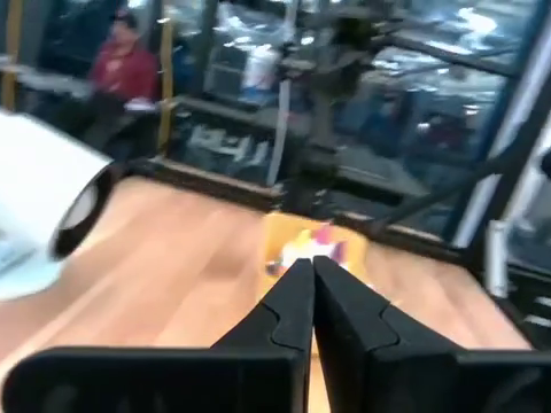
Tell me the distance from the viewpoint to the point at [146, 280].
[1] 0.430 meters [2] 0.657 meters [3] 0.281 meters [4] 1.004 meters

[1]

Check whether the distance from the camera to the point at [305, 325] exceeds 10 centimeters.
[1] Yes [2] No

[2]

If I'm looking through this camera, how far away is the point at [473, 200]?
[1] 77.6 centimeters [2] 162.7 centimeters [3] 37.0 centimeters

[1]

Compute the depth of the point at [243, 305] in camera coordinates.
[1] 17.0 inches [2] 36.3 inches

[1]

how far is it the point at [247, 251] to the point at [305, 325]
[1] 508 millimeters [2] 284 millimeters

[1]

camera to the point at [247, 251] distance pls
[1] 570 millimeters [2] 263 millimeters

[1]

